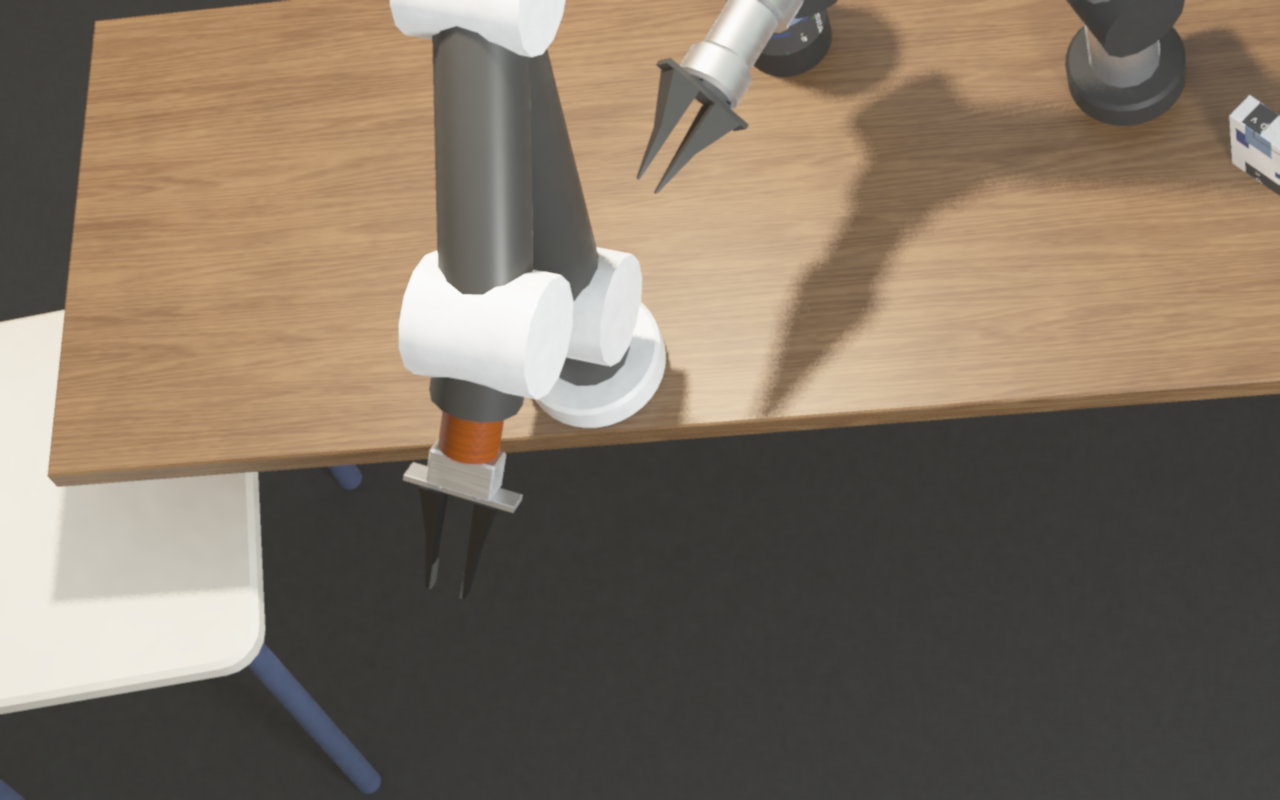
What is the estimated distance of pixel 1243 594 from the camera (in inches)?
130.21

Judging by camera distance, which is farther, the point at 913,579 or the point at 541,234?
the point at 913,579

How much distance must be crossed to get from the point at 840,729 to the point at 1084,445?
42.7cm

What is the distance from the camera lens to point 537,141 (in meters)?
2.528

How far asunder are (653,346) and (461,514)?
768 mm

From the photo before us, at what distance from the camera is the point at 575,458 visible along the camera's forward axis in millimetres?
3545

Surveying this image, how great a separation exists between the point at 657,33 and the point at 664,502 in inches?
26.65

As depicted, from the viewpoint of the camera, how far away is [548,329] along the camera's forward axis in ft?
8.081

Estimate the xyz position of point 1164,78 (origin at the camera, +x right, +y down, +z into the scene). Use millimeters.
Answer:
(491, -301, 2843)

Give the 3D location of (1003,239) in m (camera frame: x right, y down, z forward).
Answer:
(0.340, -0.150, 2.844)

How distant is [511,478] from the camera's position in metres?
3.551

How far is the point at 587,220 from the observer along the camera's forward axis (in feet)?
8.730

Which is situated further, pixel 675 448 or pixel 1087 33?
pixel 675 448

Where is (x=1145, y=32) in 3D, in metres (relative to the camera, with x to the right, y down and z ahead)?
(0.457, -0.332, 2.748)

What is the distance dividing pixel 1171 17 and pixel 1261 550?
0.794 meters

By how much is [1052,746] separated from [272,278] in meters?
0.988

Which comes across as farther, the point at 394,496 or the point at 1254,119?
the point at 394,496

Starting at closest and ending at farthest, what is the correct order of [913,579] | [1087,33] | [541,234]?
[541,234], [1087,33], [913,579]

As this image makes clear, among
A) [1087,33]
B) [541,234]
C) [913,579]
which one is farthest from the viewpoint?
[913,579]

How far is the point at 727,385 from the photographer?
2837mm

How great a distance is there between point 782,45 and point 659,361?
0.337m

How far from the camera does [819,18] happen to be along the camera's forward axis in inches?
115.01

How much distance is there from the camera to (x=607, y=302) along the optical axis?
269.8 cm
